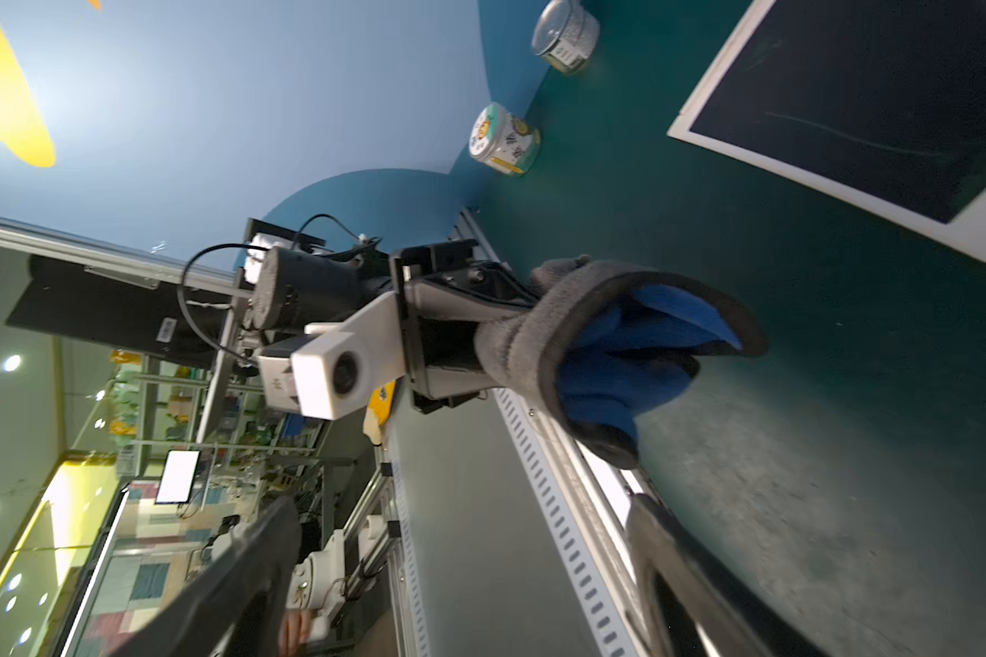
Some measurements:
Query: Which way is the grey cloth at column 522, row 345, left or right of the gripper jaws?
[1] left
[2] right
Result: 2
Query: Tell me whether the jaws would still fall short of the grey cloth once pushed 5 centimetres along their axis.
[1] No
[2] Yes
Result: 2
